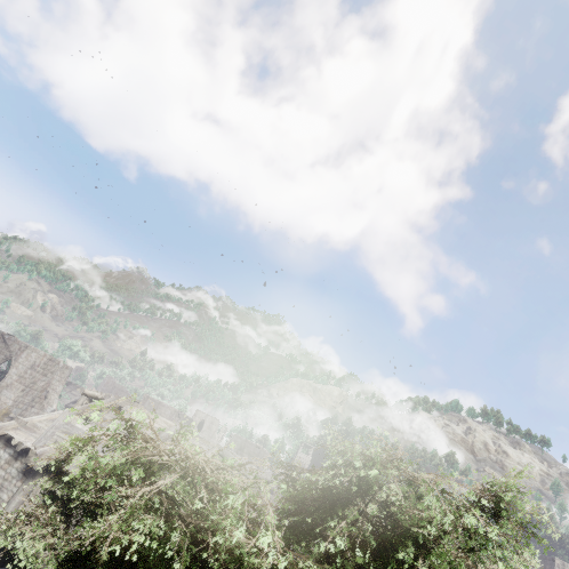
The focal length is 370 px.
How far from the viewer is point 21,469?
607 inches

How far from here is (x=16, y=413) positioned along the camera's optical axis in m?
30.7

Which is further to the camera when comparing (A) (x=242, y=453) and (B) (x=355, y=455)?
(A) (x=242, y=453)

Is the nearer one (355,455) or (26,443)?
(355,455)

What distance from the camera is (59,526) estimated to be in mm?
8578

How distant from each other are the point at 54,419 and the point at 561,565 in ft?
166

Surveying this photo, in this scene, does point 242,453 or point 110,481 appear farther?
point 242,453

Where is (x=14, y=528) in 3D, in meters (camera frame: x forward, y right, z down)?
(7.51, -5.30, 4.80)

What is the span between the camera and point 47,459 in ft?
34.3

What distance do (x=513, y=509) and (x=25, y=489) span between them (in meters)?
17.2

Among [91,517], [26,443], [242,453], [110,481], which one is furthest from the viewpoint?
[242,453]

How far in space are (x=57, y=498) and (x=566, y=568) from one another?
51.3 m

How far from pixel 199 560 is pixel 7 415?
3413 cm

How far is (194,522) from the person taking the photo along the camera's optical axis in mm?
3785

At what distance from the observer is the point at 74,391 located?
56560 mm

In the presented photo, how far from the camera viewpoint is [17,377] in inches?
1219

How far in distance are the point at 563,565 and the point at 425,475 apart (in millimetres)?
51700

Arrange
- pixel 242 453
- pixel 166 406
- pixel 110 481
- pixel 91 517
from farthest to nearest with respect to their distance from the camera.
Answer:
pixel 166 406 > pixel 242 453 > pixel 91 517 > pixel 110 481

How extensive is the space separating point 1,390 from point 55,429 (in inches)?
735

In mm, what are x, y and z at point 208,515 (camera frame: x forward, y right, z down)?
(5980, -1198, 3703)

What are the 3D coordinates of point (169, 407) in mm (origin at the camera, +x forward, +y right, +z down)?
(52710, -16066, 17307)

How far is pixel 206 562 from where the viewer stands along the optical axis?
4.31m

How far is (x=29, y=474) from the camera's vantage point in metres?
15.1
